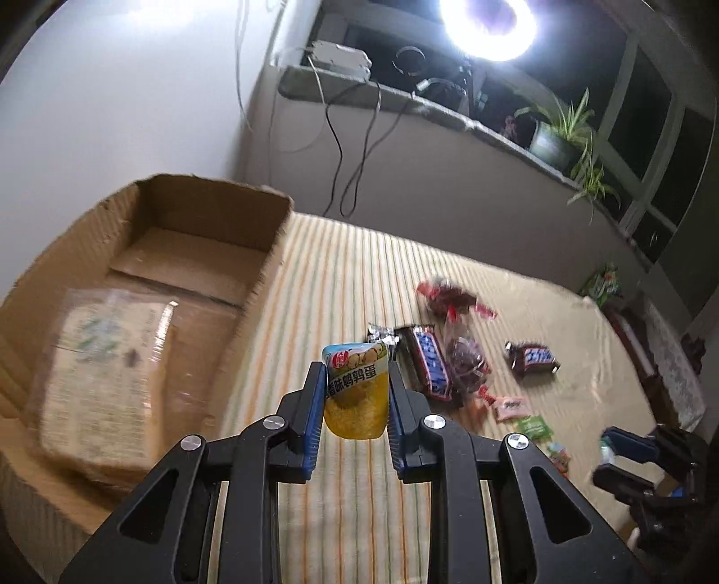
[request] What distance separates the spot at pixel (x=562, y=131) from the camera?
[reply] Maybe 50.9 cm.
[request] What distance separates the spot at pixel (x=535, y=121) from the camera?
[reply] Maybe 59.1 cm.
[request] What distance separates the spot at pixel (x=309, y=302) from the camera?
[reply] Maybe 22.9 cm.
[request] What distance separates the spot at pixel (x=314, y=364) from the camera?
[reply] Maybe 11.3 cm.
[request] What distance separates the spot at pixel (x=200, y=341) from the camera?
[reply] Maybe 16.5 cm.
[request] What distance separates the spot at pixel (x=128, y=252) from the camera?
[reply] Maybe 19.1 cm.
